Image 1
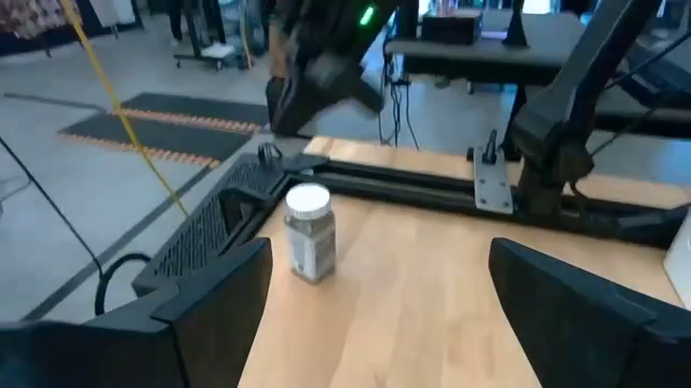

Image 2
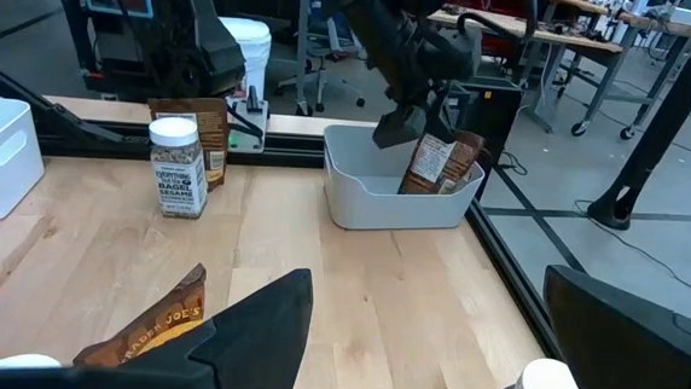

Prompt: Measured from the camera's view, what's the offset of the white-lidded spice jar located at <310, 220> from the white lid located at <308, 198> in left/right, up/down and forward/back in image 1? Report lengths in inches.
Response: right: 0.1 inches; down: 0.8 inches; back: 0.2 inches

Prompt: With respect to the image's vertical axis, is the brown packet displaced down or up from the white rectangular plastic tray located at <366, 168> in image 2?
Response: down

